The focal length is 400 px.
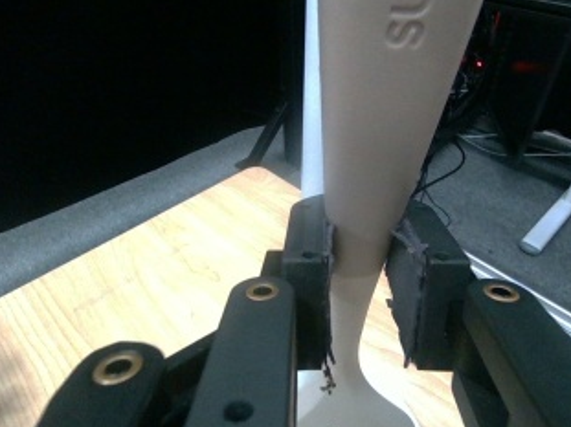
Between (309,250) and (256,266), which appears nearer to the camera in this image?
(309,250)

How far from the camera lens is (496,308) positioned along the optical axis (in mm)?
63

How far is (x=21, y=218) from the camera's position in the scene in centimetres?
134.6

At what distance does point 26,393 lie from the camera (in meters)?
0.403

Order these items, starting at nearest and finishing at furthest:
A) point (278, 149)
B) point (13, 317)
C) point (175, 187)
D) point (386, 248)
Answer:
point (386, 248) → point (13, 317) → point (175, 187) → point (278, 149)

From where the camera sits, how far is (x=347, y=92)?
0.213 feet

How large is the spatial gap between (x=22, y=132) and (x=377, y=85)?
1410 millimetres

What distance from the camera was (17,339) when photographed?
1.475ft

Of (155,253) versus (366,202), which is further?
(155,253)

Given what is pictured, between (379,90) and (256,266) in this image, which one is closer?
(379,90)

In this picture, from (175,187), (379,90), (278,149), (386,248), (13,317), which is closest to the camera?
(379,90)

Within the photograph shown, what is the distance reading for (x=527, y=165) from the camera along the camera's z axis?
1.665m

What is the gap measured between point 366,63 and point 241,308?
44 millimetres

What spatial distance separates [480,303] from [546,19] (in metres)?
0.993

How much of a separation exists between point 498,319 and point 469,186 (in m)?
1.685

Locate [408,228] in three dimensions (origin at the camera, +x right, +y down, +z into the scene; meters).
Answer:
(0.027, 0.003, 0.084)

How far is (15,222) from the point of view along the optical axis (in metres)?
1.340

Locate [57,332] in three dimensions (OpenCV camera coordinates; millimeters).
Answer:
(-246, 130, 453)

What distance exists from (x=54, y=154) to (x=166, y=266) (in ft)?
3.300

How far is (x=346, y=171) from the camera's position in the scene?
76 millimetres

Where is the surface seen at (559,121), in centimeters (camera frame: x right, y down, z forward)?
(126.0, -42.4, 172.7)

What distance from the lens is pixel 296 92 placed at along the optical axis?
4.698 ft

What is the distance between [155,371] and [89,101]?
1.420m
